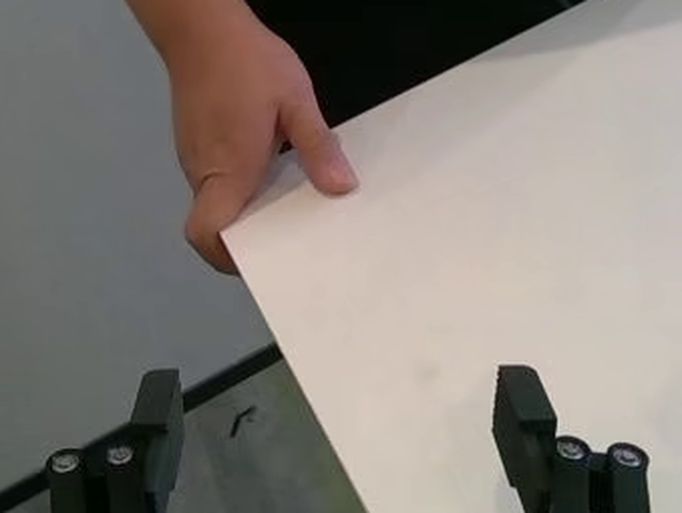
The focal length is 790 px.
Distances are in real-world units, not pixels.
point-to-point distance the spot at pixel (260, 427)–the spot at pixel (174, 226):
44 centimetres
closer: the spot at pixel (169, 220) or the spot at pixel (27, 61):
The spot at pixel (27, 61)
the spot at pixel (174, 226) minus the spot at pixel (459, 109) depth:
107 centimetres
